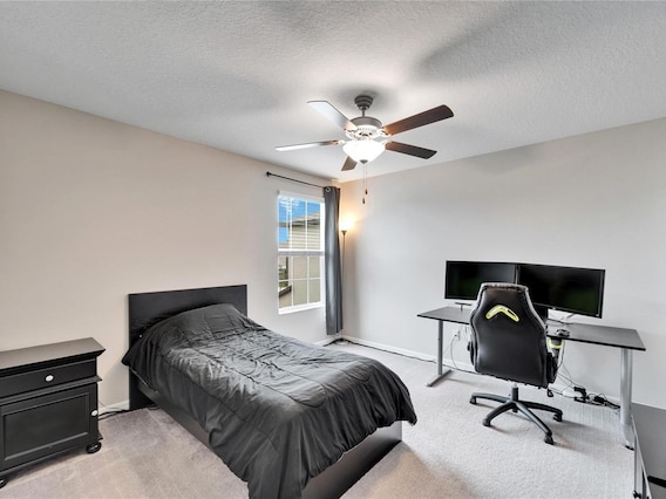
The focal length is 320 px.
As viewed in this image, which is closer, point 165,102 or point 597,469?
point 597,469

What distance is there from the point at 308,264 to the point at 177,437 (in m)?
2.72

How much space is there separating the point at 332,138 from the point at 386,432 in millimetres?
2602

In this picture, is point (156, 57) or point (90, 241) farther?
point (90, 241)

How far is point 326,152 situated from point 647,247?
10.3ft

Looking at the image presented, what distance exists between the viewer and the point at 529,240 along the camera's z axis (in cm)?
328

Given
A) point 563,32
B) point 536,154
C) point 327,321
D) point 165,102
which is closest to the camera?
point 563,32

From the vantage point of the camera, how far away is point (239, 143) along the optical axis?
3362mm

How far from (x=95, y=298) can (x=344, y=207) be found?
3.31m

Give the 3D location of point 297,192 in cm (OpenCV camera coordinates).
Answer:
(-48, -78, 439)

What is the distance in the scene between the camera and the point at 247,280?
3827 millimetres

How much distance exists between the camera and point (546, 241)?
3173mm

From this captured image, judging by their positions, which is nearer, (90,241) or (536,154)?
(90,241)

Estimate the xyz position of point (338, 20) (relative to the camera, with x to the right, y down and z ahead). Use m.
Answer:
(0.03, -1.13, 1.57)

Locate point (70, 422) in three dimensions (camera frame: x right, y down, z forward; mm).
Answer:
(-1754, 1164, 2213)

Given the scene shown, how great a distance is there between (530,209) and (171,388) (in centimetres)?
367

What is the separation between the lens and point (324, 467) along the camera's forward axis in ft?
5.20

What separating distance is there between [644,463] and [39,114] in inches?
161

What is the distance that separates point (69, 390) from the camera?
222cm

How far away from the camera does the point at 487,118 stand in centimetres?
266

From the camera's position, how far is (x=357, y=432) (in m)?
1.81

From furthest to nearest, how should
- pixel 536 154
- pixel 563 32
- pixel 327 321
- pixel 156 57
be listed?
pixel 327 321
pixel 536 154
pixel 156 57
pixel 563 32

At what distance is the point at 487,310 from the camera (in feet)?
7.79
